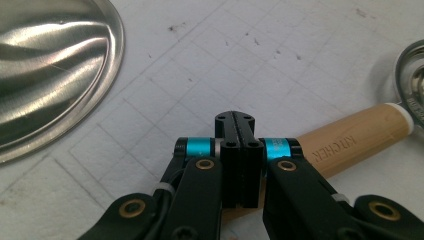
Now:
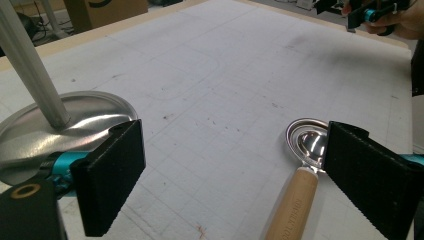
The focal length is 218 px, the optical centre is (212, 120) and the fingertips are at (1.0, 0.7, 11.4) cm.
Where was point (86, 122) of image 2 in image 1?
[28, 35]
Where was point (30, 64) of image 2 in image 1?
out of view
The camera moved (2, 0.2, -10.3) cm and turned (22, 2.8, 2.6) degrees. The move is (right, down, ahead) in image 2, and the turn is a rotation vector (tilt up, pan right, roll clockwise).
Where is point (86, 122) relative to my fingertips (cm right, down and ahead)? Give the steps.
Same point in image 1: (28, 35)
Lens distortion: small
With the camera's turn undone = (28, 35) rotated by (-22, -2.8, -2.6) degrees = (20, 129)
Shift in x = 20 - 86 = -66 px
Pixels from centre = 20 - 212 = -192 px
Depth = (focal length * move right - pixels from centre * move ahead) / shift = (218 * 2 - (-192) * (-10.3)) / (-66) = (436 - 1977.6) / (-66) = -1541.6 / (-66) = 23.4 cm
Right of the camera ~ -13.7 cm
Down from the camera ~ 0.3 cm
Offset = (right, down, depth) - fingertips = (-13.7, 0.3, 23.4) - (1.0, 0.7, 11.4) = (-14.7, -0.4, 12.0) cm
Between the fingers? no
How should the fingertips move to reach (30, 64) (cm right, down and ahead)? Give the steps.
Same point in image 1: out of view, so can't triangulate
Estimated depth ~ 17.7 cm
Right of the camera = (x - centre x) * depth / focal length = (30 - 212) * 17.7 / 218 = -14.8 cm
Down from the camera = (y - centre y) * depth / focal length = (64 - 120) * 17.7 / 218 = -4.5 cm
Offset = (right, down, depth) - fingertips = (-14.8, -4.5, 17.7) - (1.0, 0.7, 11.4) = (-15.8, -5.2, 6.3) cm
Between the fingers? no
